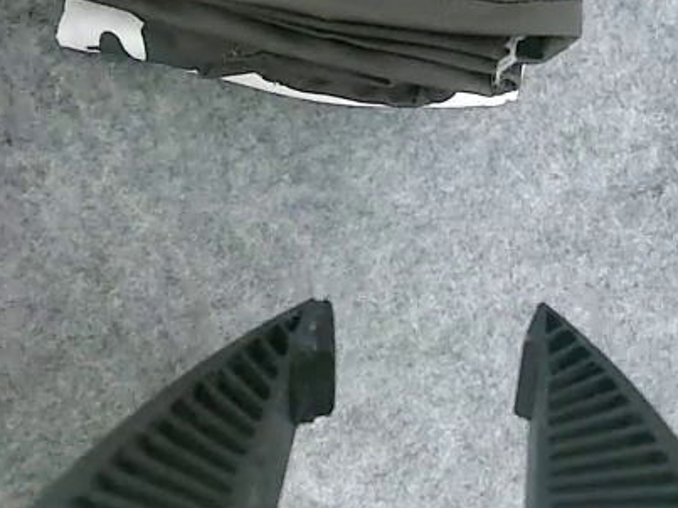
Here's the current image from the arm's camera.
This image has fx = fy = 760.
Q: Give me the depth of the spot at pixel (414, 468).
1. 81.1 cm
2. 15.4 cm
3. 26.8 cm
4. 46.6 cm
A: 3
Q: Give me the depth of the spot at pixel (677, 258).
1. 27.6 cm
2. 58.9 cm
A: 1
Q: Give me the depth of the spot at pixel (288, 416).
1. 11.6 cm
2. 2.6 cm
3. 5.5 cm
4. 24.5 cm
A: 1
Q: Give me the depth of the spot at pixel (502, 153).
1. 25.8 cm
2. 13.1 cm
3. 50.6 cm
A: 1
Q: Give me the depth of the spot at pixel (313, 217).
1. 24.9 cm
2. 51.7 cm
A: 1
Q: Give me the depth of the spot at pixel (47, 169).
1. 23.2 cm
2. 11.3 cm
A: 1
